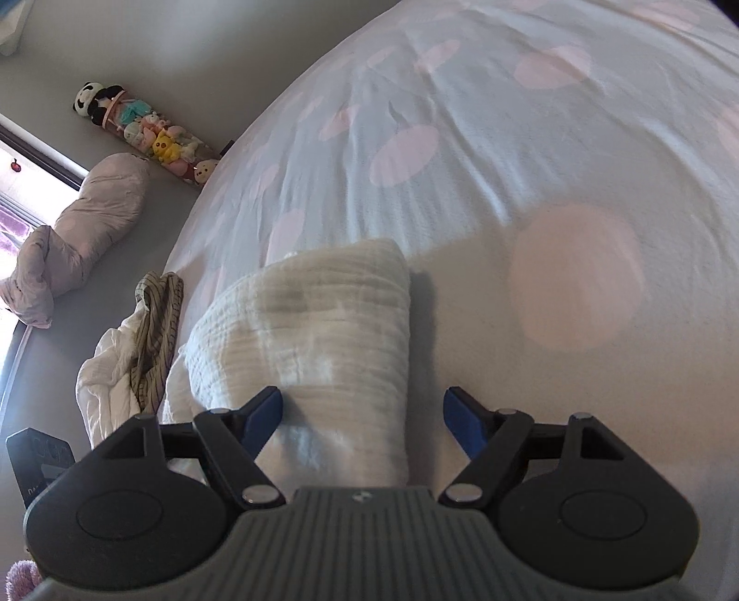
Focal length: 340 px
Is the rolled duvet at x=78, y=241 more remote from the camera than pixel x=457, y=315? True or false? True.
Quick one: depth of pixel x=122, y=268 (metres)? 1.431
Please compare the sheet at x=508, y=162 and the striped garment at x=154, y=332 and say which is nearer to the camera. sheet
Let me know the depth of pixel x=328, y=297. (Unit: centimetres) 14.4
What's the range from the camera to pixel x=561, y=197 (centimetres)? 15.1
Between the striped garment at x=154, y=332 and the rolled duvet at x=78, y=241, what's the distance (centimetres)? 119.4
